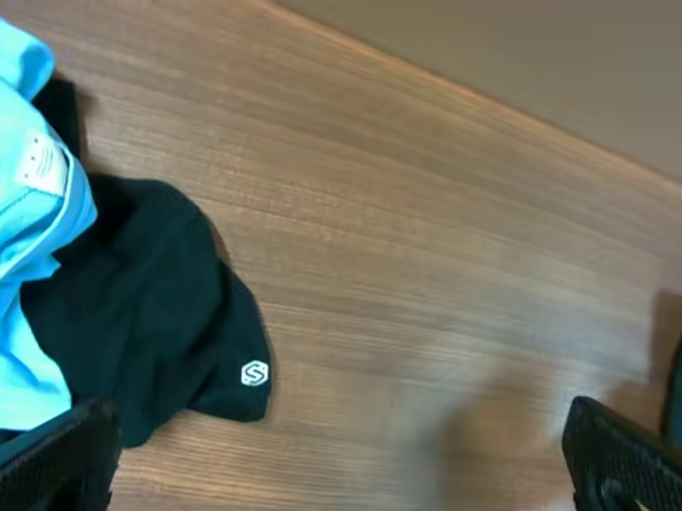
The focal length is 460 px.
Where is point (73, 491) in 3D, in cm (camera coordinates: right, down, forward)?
(-4.8, 4.3, 8.2)

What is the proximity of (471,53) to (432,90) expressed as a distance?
4.6 centimetres

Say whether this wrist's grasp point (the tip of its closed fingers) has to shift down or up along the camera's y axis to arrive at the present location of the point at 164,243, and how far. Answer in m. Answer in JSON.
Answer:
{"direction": "up", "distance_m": 0.042}

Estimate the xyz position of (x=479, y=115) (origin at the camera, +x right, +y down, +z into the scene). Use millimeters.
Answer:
(134, -135, 442)

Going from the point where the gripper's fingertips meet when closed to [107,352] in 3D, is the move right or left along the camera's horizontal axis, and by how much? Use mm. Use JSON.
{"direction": "left", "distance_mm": 136}

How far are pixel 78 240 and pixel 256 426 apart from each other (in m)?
0.17

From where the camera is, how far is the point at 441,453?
371mm

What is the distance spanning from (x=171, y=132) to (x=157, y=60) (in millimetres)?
58

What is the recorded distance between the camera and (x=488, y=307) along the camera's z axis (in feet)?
1.34

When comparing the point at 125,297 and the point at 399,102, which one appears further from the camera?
the point at 399,102

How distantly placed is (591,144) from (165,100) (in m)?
0.42

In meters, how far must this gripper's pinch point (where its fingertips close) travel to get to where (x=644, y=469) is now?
0.05

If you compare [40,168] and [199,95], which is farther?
[199,95]

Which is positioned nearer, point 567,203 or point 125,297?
point 125,297

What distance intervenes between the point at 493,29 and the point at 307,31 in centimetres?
15.4

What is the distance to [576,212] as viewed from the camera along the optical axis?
1.520 ft

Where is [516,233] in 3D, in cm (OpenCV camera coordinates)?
(16.6, -2.1, 43.3)

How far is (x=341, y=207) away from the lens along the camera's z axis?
14.88 inches

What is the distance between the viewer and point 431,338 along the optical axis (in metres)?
0.39

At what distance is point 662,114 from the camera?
0.42 metres

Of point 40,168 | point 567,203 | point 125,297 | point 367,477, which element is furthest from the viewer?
point 567,203

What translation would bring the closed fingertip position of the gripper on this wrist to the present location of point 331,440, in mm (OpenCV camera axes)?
(-7, 105, 248)

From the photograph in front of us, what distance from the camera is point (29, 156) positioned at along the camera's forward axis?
0.23m

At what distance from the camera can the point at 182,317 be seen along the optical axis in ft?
0.95

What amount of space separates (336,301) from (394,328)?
54mm

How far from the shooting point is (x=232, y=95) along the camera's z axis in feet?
1.19

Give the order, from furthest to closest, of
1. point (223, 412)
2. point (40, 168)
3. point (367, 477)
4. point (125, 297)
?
point (367, 477) → point (223, 412) → point (125, 297) → point (40, 168)
